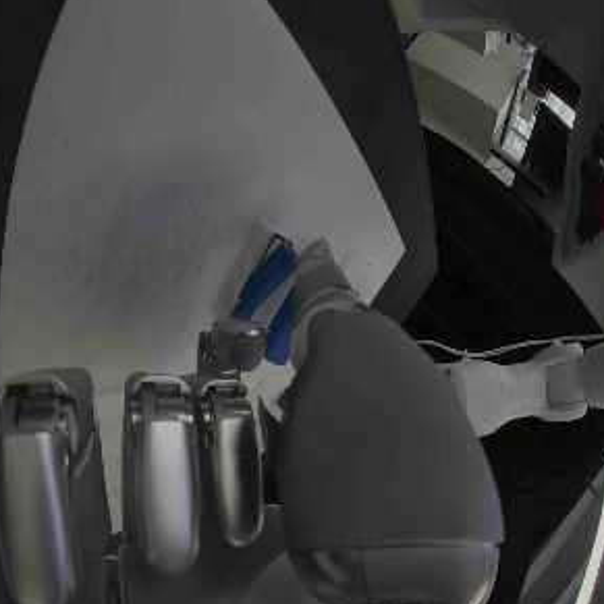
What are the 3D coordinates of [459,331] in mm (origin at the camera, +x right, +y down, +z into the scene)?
(770, 93, 1258)

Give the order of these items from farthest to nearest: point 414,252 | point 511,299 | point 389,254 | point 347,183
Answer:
point 511,299
point 414,252
point 389,254
point 347,183

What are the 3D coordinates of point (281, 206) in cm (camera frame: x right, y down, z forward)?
(-1.1, -4.3, 15.6)

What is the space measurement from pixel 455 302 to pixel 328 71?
4.475ft

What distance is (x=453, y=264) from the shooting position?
129.4cm

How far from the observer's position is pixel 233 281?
0.16 meters

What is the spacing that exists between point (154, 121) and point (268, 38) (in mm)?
54

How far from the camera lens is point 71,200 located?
0.236 feet

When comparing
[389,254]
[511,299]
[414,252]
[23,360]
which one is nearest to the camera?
[23,360]

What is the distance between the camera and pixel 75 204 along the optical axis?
0.242 feet

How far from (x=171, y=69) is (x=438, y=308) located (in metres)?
1.42

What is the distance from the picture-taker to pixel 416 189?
0.998ft

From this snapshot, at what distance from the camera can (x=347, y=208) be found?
20.9cm

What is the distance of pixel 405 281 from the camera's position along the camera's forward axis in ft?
1.60

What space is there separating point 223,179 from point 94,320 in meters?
0.08

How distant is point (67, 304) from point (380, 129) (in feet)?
0.68

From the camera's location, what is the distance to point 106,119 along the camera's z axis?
7.0 cm

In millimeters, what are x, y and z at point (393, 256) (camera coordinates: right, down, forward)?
(116, -48, 350)

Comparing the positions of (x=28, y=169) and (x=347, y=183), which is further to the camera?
(x=347, y=183)

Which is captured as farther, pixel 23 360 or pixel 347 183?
pixel 347 183

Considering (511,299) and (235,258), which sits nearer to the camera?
(235,258)

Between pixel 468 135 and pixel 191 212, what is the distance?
64.24 inches

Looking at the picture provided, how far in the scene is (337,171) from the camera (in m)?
0.18
